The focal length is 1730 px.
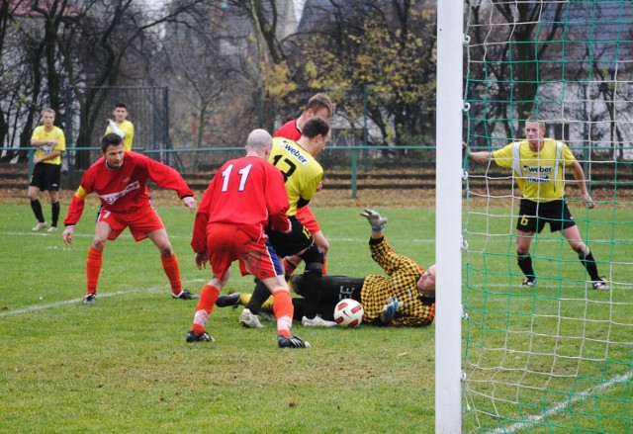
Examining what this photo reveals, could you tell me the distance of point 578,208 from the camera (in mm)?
38125

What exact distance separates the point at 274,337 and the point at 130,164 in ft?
13.0

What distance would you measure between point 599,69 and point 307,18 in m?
27.9

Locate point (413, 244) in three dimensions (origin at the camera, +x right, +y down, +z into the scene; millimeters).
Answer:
(1512, 430, 26859)

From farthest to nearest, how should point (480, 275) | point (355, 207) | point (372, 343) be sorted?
point (355, 207) > point (480, 275) > point (372, 343)

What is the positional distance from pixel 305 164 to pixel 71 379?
4266mm

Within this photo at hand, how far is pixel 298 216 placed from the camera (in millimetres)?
16609

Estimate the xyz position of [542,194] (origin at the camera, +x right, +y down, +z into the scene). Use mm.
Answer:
(2466, -248, 18891)

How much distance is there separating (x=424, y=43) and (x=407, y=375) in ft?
140

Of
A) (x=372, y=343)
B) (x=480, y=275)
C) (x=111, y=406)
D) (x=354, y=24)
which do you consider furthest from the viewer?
(x=354, y=24)

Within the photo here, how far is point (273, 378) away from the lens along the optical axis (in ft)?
36.2

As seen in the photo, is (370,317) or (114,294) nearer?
(370,317)

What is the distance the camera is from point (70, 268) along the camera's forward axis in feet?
71.9

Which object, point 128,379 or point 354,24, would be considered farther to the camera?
point 354,24

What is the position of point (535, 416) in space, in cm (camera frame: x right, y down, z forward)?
(119, 108, 939)

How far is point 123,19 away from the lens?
181 ft

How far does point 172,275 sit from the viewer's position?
17484mm

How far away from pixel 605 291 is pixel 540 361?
21.9 ft

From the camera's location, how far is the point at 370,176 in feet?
154

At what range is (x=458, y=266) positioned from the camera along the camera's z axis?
833 centimetres

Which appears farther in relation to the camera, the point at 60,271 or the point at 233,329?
the point at 60,271

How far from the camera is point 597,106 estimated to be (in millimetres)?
30141

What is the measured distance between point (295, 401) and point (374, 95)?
42469 millimetres
